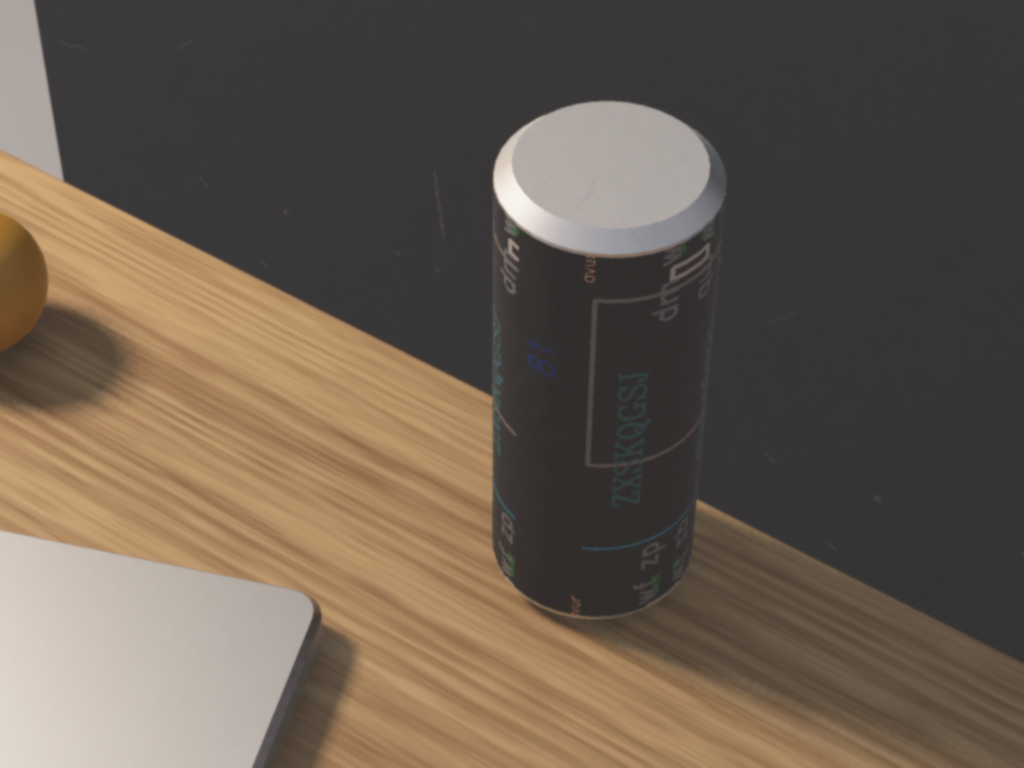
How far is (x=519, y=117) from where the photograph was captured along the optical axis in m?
1.10

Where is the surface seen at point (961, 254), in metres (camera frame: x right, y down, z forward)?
(0.189, -0.055, 0.992)

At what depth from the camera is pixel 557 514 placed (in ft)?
1.91

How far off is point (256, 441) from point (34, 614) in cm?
8.9

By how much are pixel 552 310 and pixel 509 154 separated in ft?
0.12

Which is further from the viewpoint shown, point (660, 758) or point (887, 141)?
point (887, 141)

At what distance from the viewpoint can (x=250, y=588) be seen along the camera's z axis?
1.979 feet

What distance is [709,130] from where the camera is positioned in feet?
3.40

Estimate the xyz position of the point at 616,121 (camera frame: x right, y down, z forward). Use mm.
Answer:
(24, -61, 545)

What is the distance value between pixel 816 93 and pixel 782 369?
0.16 metres

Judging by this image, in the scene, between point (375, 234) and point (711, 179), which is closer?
point (711, 179)

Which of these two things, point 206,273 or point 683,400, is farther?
point 206,273

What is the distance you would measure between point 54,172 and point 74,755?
146.9cm

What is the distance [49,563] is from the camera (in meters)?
0.61

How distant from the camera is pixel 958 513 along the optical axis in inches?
42.87

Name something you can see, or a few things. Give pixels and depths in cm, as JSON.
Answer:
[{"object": "can", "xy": [601, 353], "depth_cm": 54.0}]

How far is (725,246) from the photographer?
107.4cm

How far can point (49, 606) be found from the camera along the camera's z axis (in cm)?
59.9
